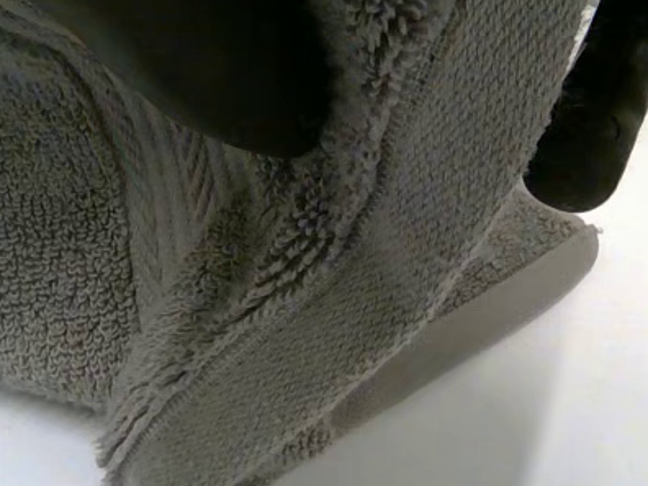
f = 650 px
<question>Is point (x=87, y=437) at a shallower depth than point (x=491, y=387)? Answer yes or no.</question>
<answer>Yes</answer>
<question>Camera-to-point (x=509, y=318) range? Tell me briefly.</question>
<answer>Measured from the camera, point (x=509, y=318) is 24.3 cm away.</answer>
<question>Looking at this photo, what's the depth of point (x=555, y=321)? Tell me briefly.</question>
<answer>The camera is separated from point (x=555, y=321) by 25.1 cm.</answer>
<question>depth from camera for point (x=455, y=388)
Tell me briefly.</question>
<answer>The camera sees point (x=455, y=388) at a depth of 21.5 cm.</answer>
